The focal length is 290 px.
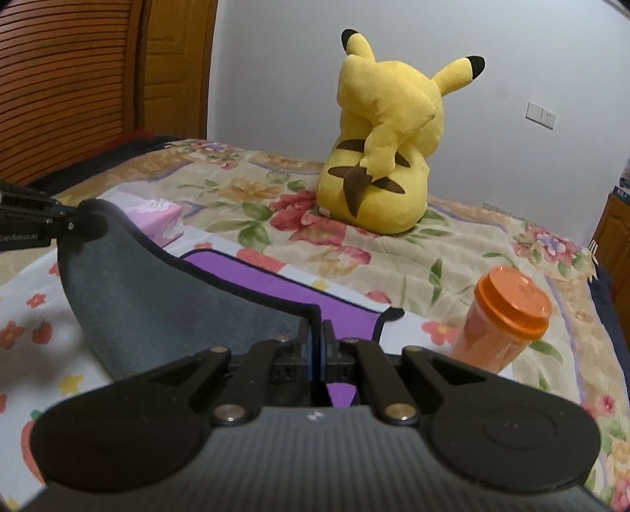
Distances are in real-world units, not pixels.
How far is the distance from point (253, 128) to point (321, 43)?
0.681 meters

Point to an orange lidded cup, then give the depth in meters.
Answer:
(507, 319), 0.196 meters

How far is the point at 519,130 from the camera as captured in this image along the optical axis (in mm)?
1097

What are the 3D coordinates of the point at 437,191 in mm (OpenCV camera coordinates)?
(645, -371, 1441)

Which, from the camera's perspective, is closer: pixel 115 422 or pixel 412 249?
pixel 115 422

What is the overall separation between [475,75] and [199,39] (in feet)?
5.414

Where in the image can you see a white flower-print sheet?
(35, 315)

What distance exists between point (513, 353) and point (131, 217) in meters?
0.485

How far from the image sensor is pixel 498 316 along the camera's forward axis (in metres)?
0.199

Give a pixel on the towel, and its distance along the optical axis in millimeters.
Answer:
(157, 292), 170 millimeters

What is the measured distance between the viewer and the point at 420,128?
0.498 m

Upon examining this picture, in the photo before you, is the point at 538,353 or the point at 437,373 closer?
the point at 437,373

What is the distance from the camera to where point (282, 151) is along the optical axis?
1.673 metres

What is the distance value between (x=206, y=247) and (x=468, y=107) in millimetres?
1392

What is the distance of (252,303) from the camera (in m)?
0.163

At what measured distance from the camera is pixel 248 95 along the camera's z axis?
1.561m

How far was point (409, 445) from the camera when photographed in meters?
0.045

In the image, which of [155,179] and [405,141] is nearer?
[405,141]

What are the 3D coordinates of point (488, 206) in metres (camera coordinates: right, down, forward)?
(0.919, -0.289, 1.359)

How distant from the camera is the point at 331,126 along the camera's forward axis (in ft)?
4.891
